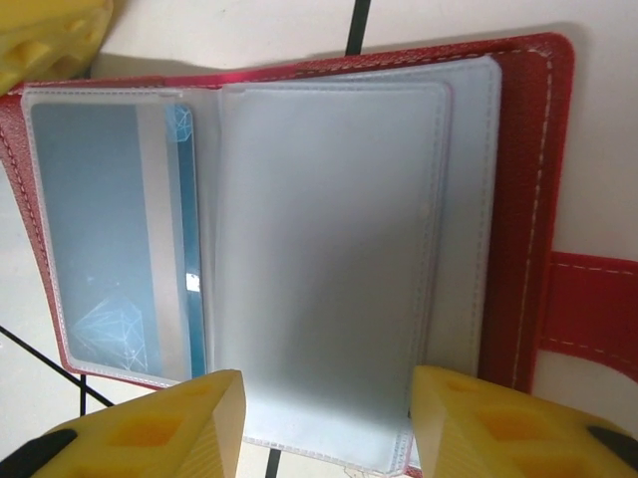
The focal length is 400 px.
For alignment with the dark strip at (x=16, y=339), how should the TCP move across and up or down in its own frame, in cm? left by 15.5 cm, down by 5.9 cm
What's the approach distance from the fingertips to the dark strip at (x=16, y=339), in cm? 8.6 cm
